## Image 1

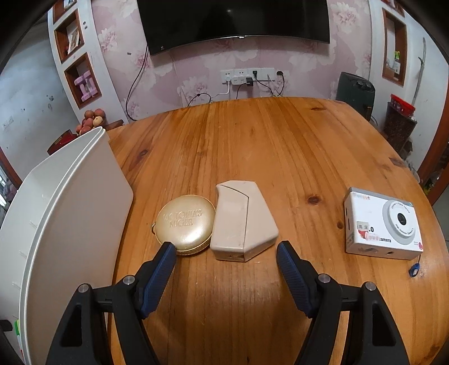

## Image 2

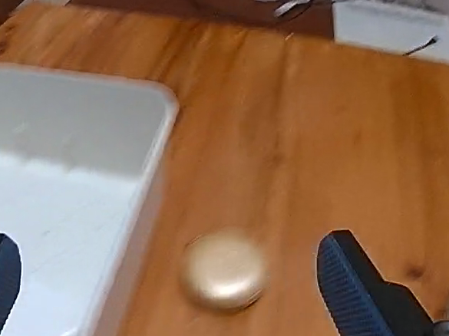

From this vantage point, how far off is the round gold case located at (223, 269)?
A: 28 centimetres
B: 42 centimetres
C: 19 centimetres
A
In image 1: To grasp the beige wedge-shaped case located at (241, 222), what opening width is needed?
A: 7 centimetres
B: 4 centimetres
B
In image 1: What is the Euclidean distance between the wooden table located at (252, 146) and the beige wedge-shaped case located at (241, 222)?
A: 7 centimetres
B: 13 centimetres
B
